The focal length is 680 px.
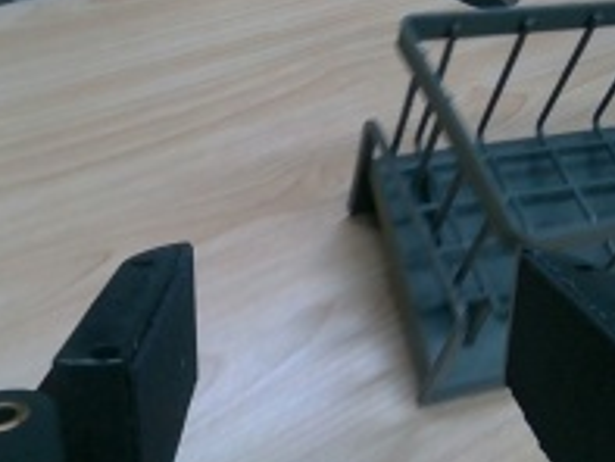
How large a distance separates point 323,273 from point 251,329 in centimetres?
4.0

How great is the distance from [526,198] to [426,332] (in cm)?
7.8

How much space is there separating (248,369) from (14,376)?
0.09 meters

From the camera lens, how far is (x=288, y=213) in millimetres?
299

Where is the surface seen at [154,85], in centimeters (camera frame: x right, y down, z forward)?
(-7.6, -7.2, 33.7)

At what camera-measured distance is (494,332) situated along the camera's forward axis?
257 millimetres

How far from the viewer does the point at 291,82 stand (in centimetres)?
35.0

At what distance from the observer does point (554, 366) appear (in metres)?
0.09

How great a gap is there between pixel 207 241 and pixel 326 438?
0.315 ft

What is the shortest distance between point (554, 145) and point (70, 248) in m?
0.21

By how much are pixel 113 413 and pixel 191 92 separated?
0.28 meters

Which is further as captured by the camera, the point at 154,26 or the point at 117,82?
the point at 154,26

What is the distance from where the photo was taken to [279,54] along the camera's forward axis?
1.187ft

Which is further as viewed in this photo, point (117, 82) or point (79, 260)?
point (117, 82)

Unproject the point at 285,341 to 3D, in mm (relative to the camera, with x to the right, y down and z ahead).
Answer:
(-9, 43, 261)

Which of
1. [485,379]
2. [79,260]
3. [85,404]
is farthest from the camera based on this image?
[79,260]

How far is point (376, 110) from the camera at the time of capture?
13.56 inches

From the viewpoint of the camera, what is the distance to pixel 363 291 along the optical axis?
0.915ft

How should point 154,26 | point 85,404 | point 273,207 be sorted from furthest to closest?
point 154,26, point 273,207, point 85,404

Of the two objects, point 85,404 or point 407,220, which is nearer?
point 85,404

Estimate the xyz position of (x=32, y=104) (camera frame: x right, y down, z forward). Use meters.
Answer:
(-0.130, -0.060, 0.320)

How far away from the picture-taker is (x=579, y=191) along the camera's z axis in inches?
11.30

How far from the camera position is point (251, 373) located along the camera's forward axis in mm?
251
